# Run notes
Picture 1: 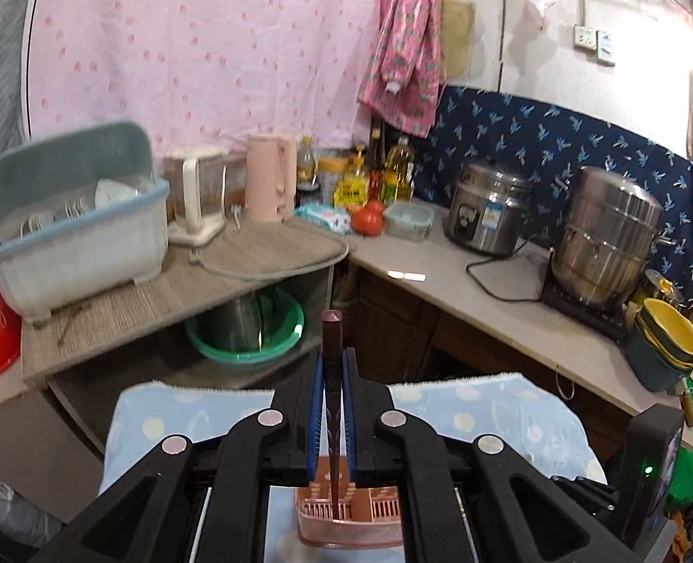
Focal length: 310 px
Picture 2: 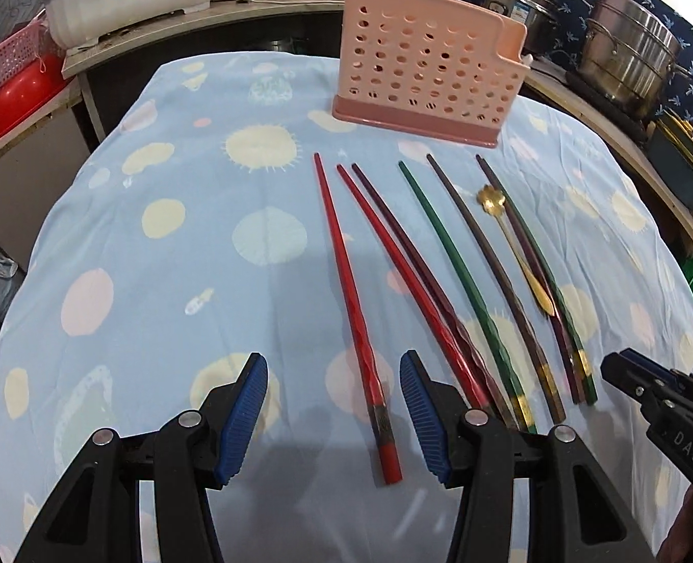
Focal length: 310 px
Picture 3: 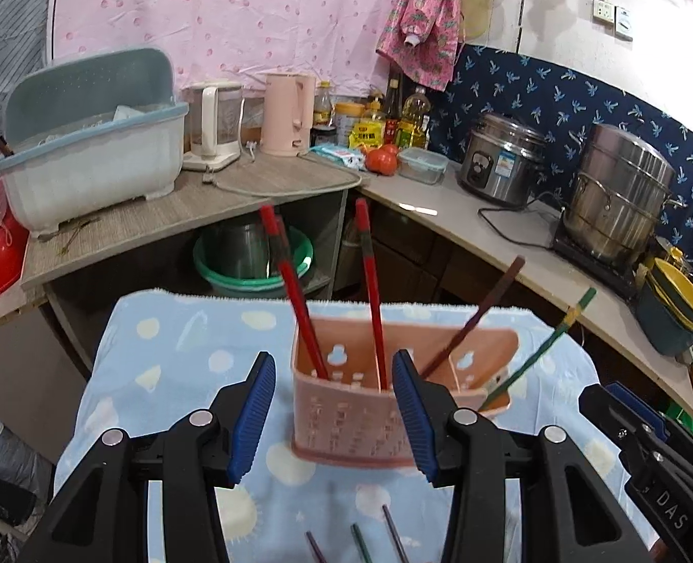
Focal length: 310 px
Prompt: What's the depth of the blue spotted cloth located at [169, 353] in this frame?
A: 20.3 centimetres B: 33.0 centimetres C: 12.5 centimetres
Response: B

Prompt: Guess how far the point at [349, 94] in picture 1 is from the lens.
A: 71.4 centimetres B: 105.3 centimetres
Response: B

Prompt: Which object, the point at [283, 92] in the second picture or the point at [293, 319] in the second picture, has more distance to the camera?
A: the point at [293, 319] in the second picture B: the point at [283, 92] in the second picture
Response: B

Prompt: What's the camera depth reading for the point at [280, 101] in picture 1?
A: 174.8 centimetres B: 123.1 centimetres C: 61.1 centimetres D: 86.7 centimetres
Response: D

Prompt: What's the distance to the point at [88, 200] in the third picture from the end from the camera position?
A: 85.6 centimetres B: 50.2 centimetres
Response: B

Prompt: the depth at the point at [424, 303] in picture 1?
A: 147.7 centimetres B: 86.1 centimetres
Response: B

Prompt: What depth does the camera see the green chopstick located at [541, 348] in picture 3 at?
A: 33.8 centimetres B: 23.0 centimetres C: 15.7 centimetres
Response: B

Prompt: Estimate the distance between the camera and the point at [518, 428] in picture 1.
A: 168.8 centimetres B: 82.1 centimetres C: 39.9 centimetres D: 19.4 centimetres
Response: C

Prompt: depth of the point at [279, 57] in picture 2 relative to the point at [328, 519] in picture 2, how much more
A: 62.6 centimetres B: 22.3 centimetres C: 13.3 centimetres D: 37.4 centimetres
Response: B

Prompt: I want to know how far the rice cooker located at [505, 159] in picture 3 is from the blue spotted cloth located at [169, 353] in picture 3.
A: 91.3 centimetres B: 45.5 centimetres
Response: A

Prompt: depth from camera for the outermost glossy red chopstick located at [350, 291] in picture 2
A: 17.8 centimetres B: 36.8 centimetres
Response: A

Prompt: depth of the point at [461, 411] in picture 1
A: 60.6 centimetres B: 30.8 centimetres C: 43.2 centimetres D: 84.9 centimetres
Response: C

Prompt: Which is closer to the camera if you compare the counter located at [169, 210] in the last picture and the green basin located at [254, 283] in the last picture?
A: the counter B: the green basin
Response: A

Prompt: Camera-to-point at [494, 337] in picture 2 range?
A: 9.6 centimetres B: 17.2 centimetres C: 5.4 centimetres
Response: B

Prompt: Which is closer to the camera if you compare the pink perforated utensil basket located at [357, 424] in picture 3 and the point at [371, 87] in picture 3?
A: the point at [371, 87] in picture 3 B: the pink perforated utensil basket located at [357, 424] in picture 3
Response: B

